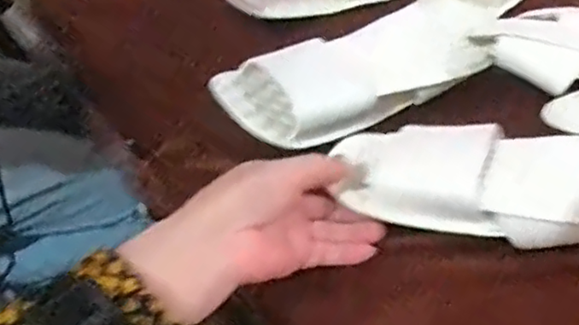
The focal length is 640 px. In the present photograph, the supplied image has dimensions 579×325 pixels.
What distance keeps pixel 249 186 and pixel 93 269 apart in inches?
3.69

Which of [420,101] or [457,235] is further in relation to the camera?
[420,101]

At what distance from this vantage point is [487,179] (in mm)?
440

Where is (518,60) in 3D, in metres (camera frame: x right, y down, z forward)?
(0.209, -0.094, 0.557)

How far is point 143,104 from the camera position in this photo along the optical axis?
1.015 meters

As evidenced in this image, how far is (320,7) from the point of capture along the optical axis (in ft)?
2.546

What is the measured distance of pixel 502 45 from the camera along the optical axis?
0.562 m

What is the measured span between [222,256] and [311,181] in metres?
0.077

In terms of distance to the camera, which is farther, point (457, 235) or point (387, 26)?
point (387, 26)

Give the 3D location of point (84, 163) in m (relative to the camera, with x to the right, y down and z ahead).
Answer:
(-0.289, 0.002, 1.019)

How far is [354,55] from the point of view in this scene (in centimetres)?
58.2

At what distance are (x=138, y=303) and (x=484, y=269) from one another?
229mm

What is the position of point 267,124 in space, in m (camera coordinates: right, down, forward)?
(-0.014, -0.030, 0.533)

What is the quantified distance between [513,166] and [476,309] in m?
0.106

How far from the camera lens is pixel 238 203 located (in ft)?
1.262

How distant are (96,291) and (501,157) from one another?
0.279 meters

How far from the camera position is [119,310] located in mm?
346

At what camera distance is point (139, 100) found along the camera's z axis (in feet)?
3.311

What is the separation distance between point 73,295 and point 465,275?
0.246m

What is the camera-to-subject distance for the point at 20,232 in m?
1.010
